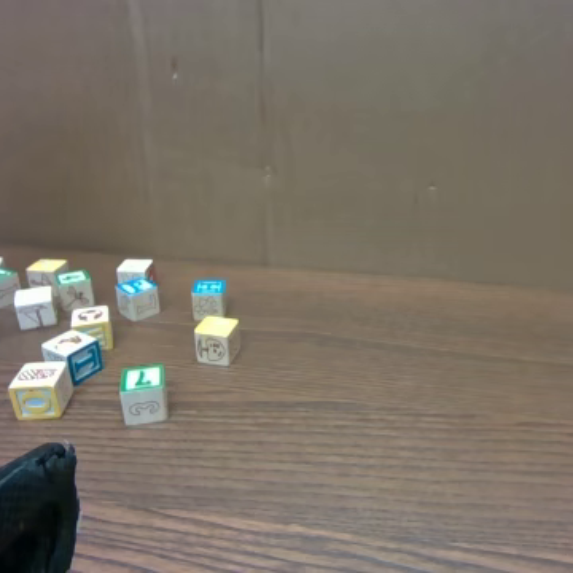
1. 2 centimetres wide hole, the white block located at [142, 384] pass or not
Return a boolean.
False
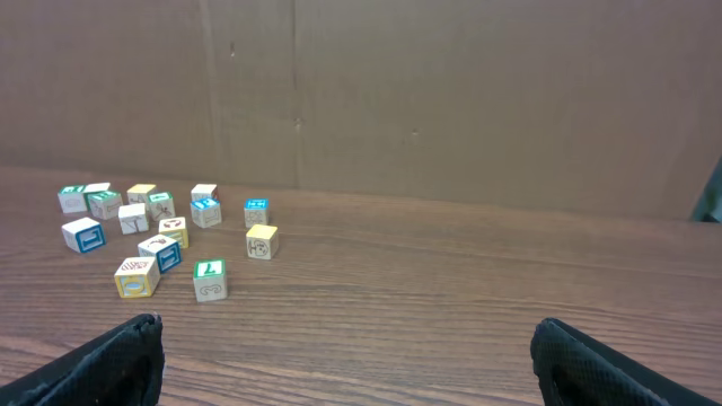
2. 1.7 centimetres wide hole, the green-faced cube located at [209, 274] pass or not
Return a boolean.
False
